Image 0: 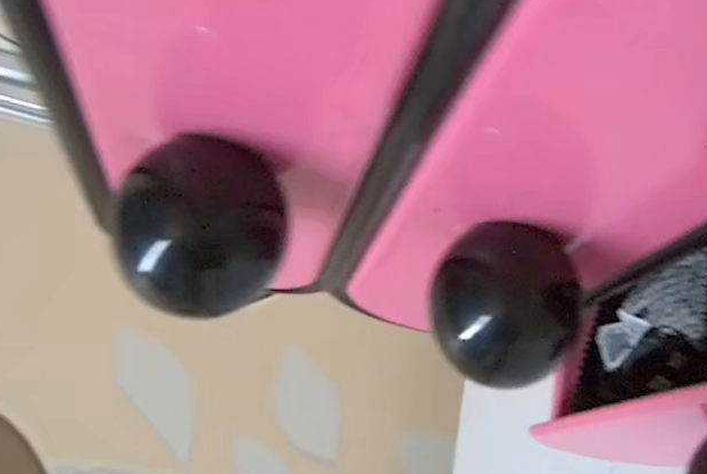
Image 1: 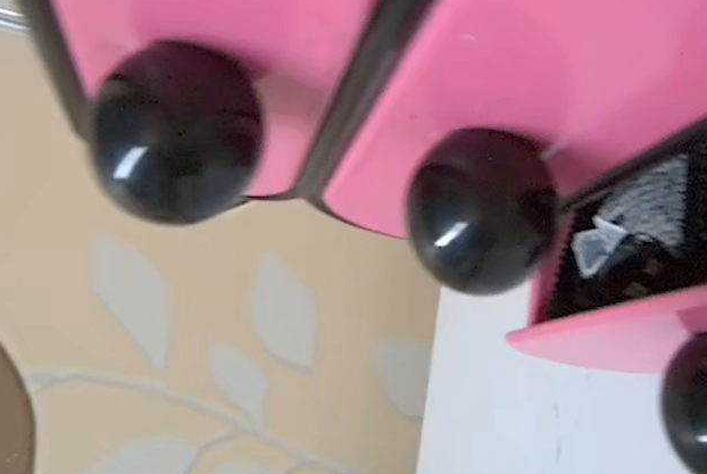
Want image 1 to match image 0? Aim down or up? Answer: Up
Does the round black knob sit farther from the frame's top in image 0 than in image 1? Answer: Yes
